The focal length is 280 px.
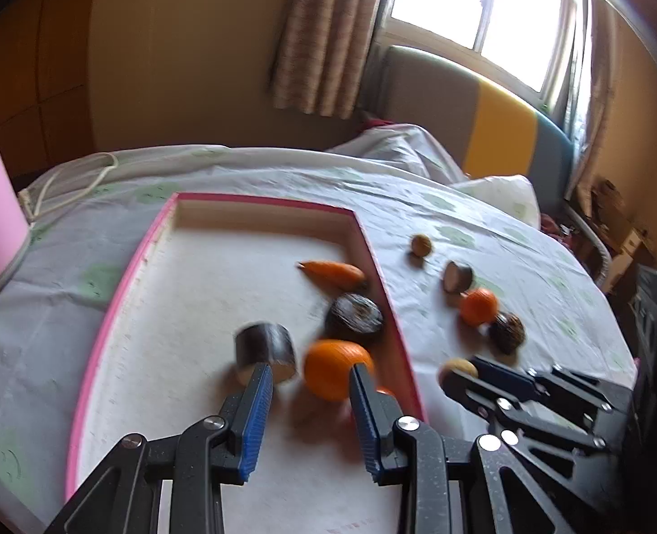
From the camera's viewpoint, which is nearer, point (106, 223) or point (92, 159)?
point (106, 223)

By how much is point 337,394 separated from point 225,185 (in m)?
0.28

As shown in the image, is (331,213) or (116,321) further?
(331,213)

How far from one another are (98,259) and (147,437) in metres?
0.18

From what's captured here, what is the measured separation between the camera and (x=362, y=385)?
0.321 ft

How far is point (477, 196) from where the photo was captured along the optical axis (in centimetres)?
63.2

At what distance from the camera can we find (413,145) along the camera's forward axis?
2.469 feet

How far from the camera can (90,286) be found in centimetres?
17.5

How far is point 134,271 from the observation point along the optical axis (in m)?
0.17

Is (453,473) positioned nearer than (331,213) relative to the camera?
Yes

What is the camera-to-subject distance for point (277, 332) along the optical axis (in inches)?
5.98

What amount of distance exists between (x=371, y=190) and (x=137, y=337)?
0.35 meters

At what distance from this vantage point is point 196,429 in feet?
0.22

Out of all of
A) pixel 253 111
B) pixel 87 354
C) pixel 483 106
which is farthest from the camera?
pixel 253 111

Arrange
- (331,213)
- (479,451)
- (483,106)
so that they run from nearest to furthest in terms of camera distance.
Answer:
(479,451) < (331,213) < (483,106)

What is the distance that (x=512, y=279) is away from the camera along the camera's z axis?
1.077ft

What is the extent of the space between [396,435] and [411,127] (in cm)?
85.1

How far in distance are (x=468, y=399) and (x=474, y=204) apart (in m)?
0.46

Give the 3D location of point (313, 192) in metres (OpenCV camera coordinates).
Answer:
(-0.019, -0.097, 0.355)

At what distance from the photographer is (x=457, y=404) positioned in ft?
0.58

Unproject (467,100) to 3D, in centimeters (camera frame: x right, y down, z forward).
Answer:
(56.6, -68.4, 87.5)

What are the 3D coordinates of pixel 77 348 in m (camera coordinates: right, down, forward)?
(-0.181, 0.053, 0.133)

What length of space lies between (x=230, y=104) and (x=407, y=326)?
48.51 inches
